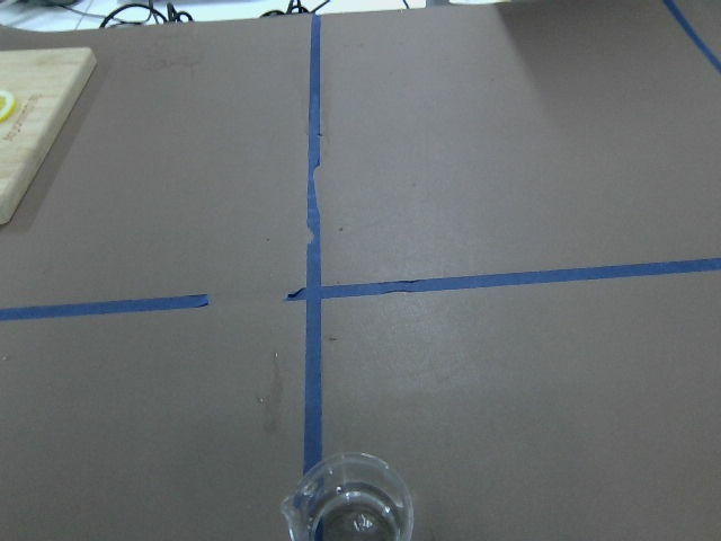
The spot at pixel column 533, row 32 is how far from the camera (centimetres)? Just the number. 56.4
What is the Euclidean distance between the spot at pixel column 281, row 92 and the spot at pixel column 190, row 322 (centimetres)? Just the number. 26.6
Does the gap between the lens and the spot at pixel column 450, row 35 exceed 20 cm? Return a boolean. true
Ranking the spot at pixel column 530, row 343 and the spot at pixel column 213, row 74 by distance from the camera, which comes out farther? spot at pixel column 213, row 74
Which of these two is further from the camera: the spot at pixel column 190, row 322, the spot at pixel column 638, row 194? spot at pixel column 638, row 194
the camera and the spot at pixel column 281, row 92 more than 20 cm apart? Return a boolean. true
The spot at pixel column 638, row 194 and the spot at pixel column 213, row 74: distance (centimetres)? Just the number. 41.1
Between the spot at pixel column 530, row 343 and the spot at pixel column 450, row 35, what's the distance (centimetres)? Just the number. 38.5
